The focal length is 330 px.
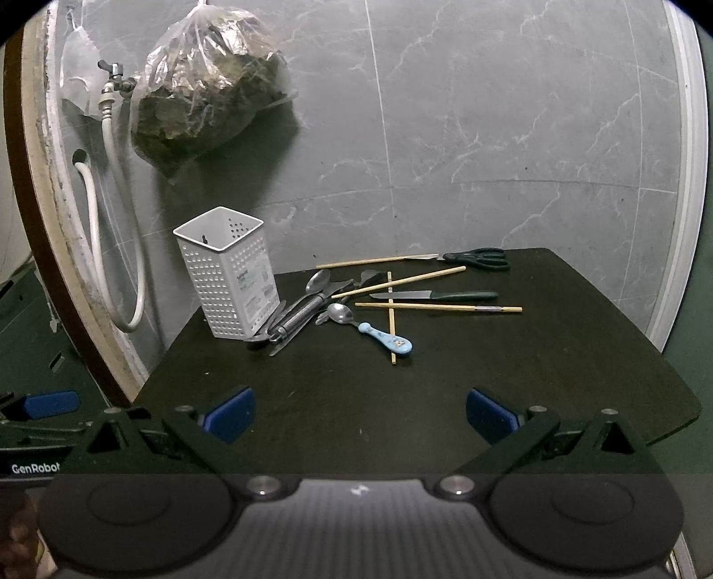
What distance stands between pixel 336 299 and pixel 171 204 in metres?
0.407

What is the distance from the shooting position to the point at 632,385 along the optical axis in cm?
27.7

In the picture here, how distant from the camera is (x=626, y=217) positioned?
572 millimetres

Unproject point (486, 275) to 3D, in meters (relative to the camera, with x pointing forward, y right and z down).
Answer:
(0.537, 0.214, -0.052)

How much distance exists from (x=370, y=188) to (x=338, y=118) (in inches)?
5.55

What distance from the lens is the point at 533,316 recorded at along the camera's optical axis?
16.49 inches

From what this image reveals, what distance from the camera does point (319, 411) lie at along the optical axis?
331mm

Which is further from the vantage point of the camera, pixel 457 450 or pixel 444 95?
pixel 444 95

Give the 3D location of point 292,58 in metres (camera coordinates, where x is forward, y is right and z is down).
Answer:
(0.443, -0.119, -0.427)

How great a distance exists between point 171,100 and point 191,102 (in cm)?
3.1

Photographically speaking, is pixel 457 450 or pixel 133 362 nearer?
pixel 457 450

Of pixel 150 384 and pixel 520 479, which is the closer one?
pixel 520 479

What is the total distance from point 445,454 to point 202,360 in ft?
1.137

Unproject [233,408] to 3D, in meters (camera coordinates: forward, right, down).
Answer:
(0.105, -0.044, 0.035)

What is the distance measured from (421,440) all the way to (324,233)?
44.2cm

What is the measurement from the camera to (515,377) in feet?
1.092

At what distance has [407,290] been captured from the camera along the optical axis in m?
0.529

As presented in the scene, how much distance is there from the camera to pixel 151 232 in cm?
60.6

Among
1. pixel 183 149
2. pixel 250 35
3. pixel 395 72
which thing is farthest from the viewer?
pixel 395 72

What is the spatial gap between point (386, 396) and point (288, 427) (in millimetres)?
107

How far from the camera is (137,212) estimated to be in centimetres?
57.8

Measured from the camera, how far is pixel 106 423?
0.067 m

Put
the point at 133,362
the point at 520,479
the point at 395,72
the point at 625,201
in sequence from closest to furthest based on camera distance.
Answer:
the point at 520,479 < the point at 395,72 < the point at 625,201 < the point at 133,362
